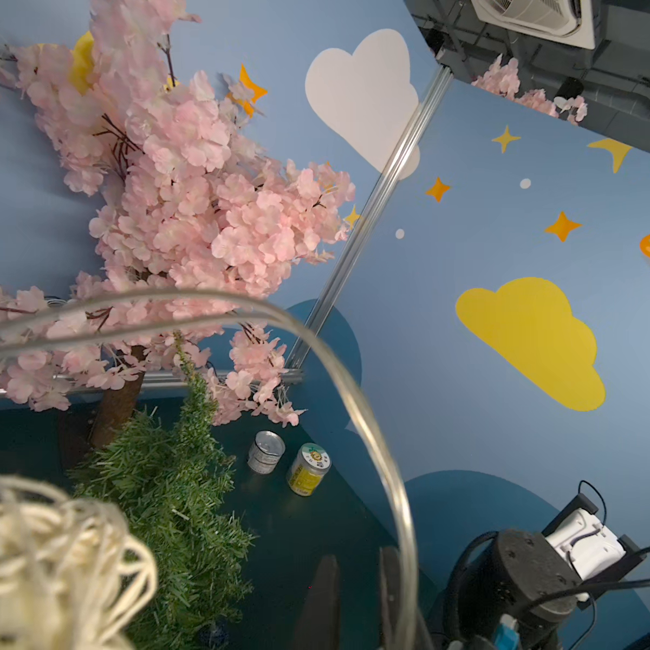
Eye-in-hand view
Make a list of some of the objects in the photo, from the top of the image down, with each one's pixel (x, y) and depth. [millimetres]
1. silver tin can: [267, 448], 836 mm
2. yellow tin can: [311, 462], 838 mm
3. green artificial pine tree: [170, 485], 321 mm

